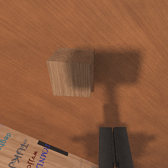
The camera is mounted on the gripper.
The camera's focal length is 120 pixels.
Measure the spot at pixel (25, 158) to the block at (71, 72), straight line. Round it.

23cm

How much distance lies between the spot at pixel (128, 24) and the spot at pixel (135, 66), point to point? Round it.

6cm

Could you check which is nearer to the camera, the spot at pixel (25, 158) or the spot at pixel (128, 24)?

the spot at pixel (128, 24)

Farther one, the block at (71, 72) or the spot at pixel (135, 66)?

the spot at pixel (135, 66)

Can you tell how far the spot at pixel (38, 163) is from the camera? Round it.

27cm

